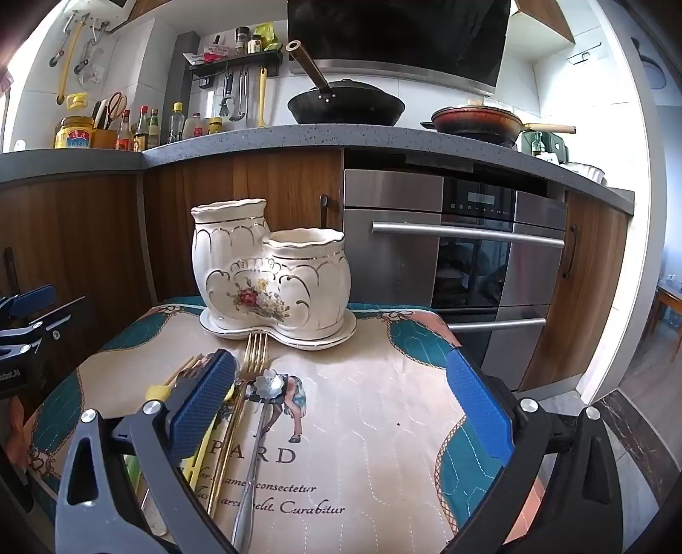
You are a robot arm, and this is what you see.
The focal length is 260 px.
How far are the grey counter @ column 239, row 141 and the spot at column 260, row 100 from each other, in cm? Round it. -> 64
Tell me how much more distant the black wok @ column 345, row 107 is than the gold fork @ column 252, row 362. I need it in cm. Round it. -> 34
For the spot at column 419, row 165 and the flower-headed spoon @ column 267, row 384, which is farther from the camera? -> spot at column 419, row 165
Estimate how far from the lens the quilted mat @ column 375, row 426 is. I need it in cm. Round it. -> 17
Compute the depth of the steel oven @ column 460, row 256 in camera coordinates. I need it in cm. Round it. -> 52
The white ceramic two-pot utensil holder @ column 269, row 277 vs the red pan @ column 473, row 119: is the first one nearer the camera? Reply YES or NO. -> YES
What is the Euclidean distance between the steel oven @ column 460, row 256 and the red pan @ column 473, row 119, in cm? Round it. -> 44
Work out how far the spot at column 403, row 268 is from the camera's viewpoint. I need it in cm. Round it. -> 53
